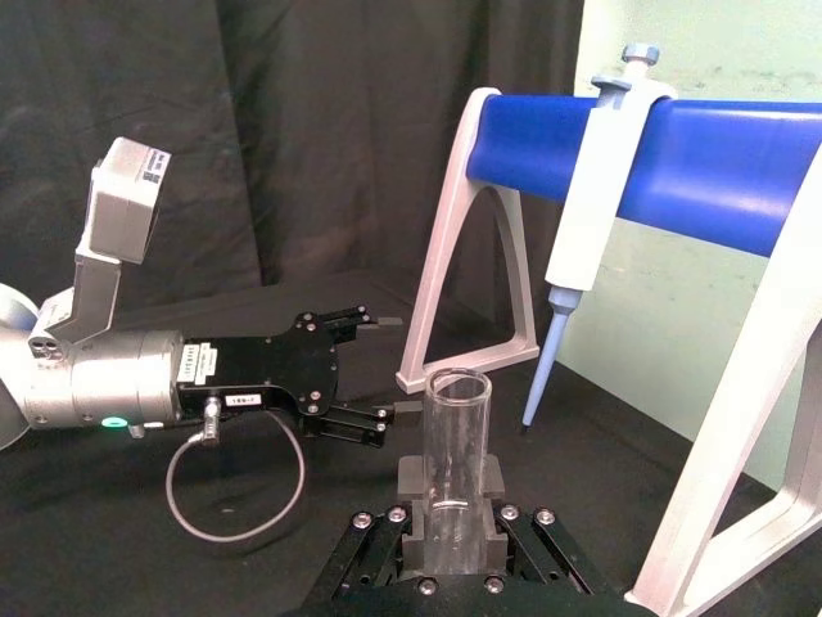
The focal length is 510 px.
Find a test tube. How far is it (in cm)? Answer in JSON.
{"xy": [457, 392], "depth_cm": 14.2}
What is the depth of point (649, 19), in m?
0.684
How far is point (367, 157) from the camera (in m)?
0.758
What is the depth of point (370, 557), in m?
0.126
